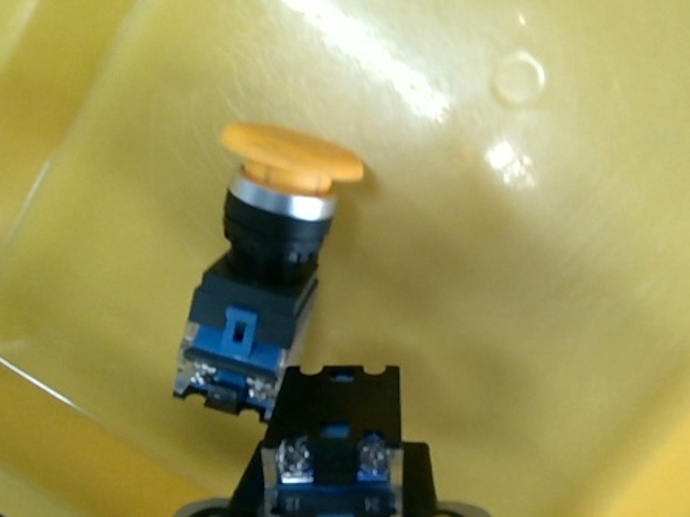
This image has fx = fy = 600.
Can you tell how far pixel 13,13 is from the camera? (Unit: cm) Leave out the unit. 16.2
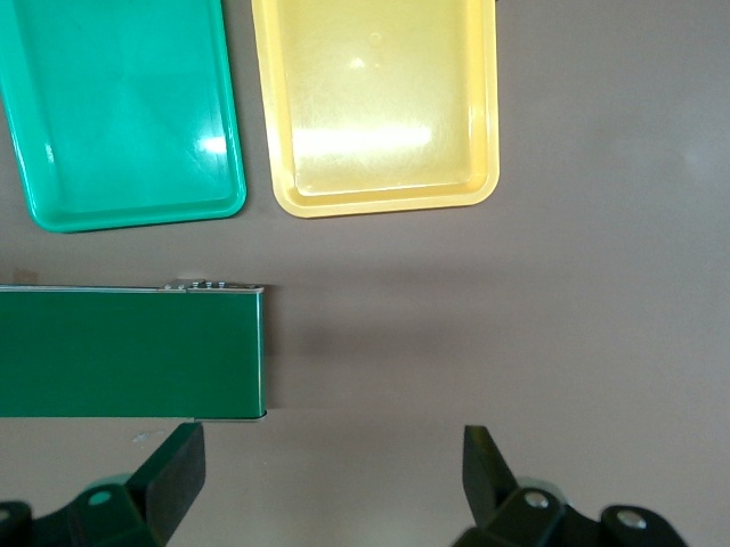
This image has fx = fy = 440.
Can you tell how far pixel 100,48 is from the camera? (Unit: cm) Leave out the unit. 49.8
